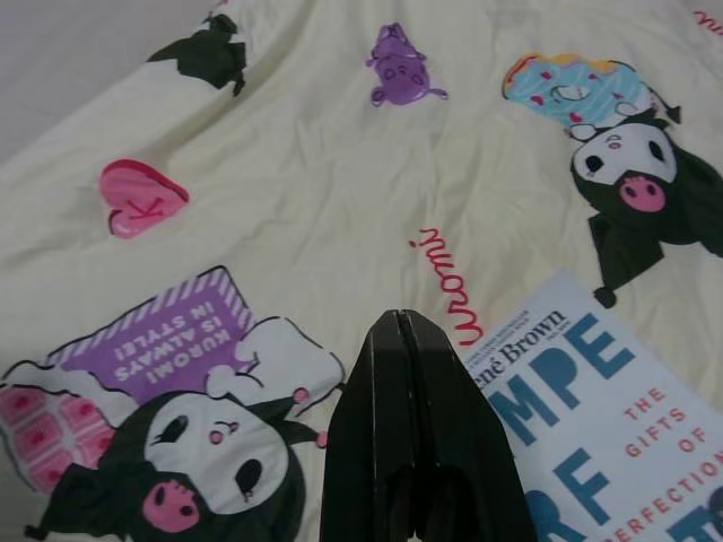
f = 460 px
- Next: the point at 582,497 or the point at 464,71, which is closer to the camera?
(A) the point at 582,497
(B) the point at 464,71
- A
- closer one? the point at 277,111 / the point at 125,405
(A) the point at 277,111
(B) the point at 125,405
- B
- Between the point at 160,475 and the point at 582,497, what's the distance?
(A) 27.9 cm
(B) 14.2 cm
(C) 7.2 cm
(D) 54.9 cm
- A
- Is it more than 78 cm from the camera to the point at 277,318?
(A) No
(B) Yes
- A
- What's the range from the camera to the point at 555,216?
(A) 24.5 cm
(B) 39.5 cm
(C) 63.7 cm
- B
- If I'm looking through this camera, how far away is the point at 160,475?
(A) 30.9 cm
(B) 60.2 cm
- A
